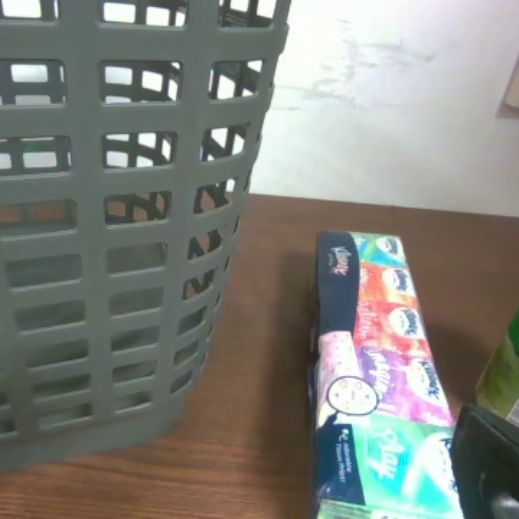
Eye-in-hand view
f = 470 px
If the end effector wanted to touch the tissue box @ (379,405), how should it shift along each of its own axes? 8.7 centimeters right, 10.1 centimeters down and 11.9 centimeters forward.
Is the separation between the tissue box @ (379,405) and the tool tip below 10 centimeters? No.
